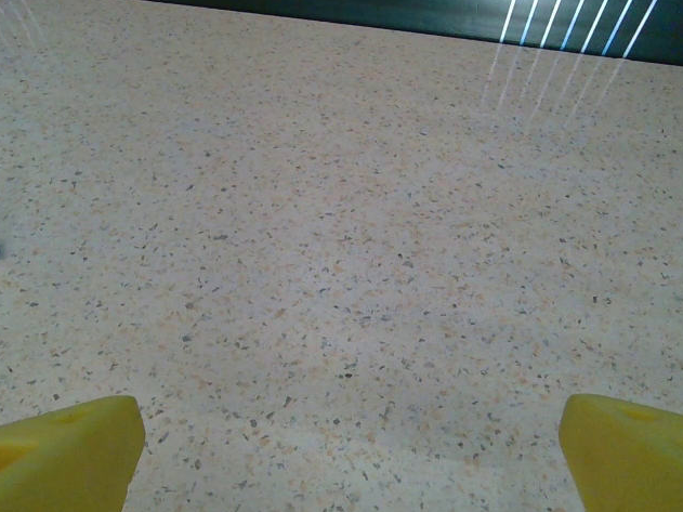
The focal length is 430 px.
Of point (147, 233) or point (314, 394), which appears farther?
point (147, 233)

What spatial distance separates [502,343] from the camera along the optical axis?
194 mm

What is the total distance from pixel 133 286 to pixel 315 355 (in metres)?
0.097

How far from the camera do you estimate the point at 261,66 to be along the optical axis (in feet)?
1.143

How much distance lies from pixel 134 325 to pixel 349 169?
152mm

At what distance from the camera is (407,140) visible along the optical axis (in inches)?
11.44

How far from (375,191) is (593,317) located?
13.5cm

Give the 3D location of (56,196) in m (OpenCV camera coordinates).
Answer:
(-0.166, -0.035, 0.246)

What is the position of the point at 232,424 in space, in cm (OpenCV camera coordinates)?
(-4.3, 6.7, 16.7)

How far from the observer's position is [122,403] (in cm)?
8.7

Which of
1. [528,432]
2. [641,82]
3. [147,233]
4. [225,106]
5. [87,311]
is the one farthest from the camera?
[641,82]

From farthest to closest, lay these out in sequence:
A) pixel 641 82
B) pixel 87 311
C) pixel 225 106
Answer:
1. pixel 641 82
2. pixel 225 106
3. pixel 87 311

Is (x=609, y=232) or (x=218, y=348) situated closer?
(x=218, y=348)

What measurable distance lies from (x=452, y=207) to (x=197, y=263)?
14.7 centimetres

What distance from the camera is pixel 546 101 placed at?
1.078 ft

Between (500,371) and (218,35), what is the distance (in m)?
0.368

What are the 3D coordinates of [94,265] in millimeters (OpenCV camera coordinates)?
(-126, 5, 215)

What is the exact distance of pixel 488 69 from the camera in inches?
14.07

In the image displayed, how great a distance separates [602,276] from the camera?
220mm

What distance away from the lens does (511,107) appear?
32.2cm

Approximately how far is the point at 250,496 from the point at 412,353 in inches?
3.42

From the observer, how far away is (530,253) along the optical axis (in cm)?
22.9

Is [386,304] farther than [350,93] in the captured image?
No
